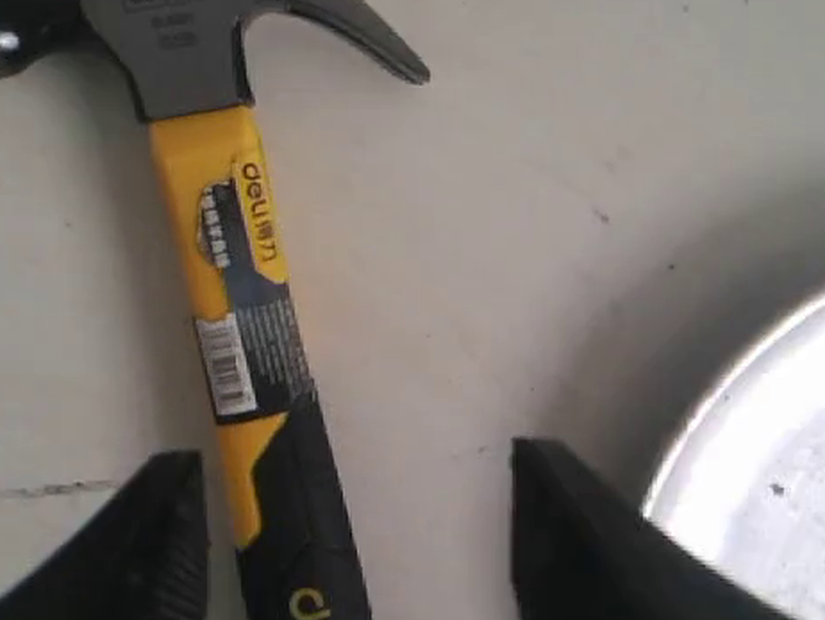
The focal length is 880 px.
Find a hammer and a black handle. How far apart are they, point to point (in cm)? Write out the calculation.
Hammer: pixel (166, 4), depth ≈ 18.7 cm
Black handle: pixel (302, 579), depth ≈ 20.9 cm
Gap across the image ≈ 13.2 cm
Depth gap = 20.9 - 18.7 = 2.2 cm
Straight-line distance = sqrt(gap across the image^2 + depth gap^2) = sqrt(13.2^2 + 2.2^2) = 13.4 cm
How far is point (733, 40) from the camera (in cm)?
23.2
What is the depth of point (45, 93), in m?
0.215
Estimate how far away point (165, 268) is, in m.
0.221
